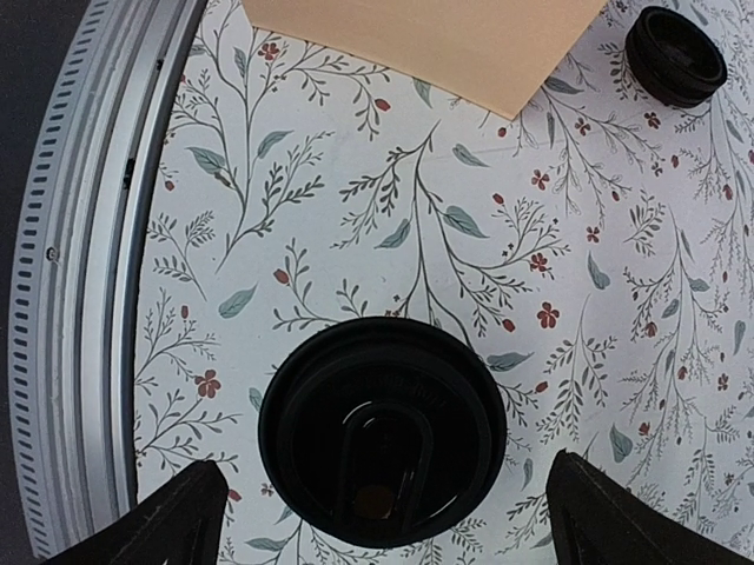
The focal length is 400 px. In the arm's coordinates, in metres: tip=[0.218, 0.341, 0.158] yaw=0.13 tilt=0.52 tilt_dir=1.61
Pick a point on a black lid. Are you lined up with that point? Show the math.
Black lid: pixel (383, 432)
Spot straight below the gripper: (379, 448)
Error right in the picture ≈ 0.002 m
Error up in the picture ≈ 0.005 m
Picture right, in the arm's axes = (cos(yaw), sin(yaw)) = (cos(0.13), sin(0.13)) = (0.992, 0.130)
Picture up, in the arm's axes = (-sin(yaw), cos(yaw)) = (-0.130, 0.992)
Move = error right · picture right + error up · picture up = 0.002 · (0.992, 0.130) + 0.005 · (-0.130, 0.992) = (0.001, 0.005) m
Goal = tip + move = (0.218, 0.341) + (0.001, 0.005) = (0.219, 0.346) m
Distance to move = √(0.001² + 0.005²) = 0.005 m
Lined up (within 0.02 m)? 0.005 < 0.02, so yes
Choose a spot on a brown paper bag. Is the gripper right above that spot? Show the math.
Brown paper bag: pixel (488, 52)
Spot straight below the gripper: (379, 448)
Error right in the picture ≈ 0.070 m
Error up in the picture ≈ 0.187 m
Picture right, in the arm's axes = (cos(yaw), sin(yaw)) = (cos(0.13), sin(0.13)) = (0.992, 0.130)
Picture up, in the arm's axes = (-sin(yaw), cos(yaw)) = (-0.130, 0.992)
Move = error right · picture right + error up · picture up = 0.070 · (0.992, 0.130) + 0.187 · (-0.130, 0.992) = (0.045, 0.195) m
Goal = tip + move = (0.218, 0.341) + (0.045, 0.195) = (0.263, 0.536) m
Distance to move = √(0.045² + 0.195²) = 0.200 m
Lined up (within 0.02 m)? 0.200 ≥ 0.02, so no
